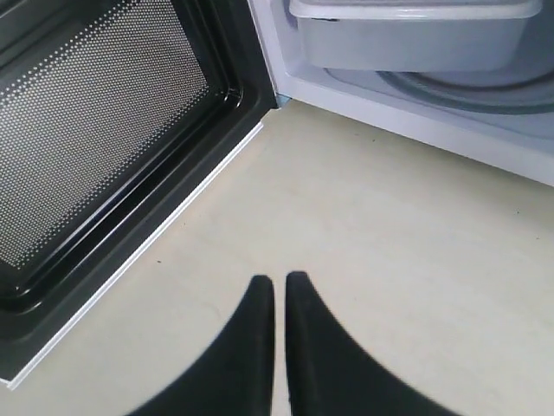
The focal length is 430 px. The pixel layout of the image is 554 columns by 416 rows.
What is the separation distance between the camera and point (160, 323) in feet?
1.169

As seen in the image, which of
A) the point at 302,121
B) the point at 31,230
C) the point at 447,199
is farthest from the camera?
the point at 302,121

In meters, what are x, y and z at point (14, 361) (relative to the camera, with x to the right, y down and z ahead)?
(-0.205, 0.135, 0.337)

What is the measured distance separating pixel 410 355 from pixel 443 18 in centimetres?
24.2

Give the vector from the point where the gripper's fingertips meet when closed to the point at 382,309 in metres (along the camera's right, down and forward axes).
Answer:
(0.081, 0.059, 0.204)

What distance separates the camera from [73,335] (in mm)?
366

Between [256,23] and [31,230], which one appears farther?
[256,23]

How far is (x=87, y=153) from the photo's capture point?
0.333 metres

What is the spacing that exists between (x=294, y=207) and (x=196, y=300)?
4.70 inches

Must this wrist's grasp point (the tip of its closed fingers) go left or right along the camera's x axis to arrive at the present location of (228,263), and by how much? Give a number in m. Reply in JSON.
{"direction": "left", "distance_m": 0.041}

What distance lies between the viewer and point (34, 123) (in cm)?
29.7

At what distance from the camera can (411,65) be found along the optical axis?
0.359 meters

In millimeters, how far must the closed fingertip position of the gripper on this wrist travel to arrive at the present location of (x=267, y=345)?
39

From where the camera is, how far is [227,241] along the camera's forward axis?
39.1cm

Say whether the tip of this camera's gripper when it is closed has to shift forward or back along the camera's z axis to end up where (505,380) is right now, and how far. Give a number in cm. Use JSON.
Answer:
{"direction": "forward", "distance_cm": 16.1}

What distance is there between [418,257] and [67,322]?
296 millimetres

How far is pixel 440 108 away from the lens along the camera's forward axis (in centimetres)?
35.6

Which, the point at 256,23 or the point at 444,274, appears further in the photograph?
the point at 256,23

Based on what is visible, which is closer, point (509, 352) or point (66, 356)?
point (509, 352)

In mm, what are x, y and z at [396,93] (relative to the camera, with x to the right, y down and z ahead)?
(107, -85, 378)

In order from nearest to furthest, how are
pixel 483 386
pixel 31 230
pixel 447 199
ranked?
1. pixel 483 386
2. pixel 31 230
3. pixel 447 199

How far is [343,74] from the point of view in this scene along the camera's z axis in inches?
15.99

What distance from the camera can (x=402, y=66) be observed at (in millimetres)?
361

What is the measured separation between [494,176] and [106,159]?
1.076ft

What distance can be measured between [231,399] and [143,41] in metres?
0.318

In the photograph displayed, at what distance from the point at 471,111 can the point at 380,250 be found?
134 millimetres

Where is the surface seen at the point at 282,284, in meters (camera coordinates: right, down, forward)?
(0.002, 0.024, 0.108)
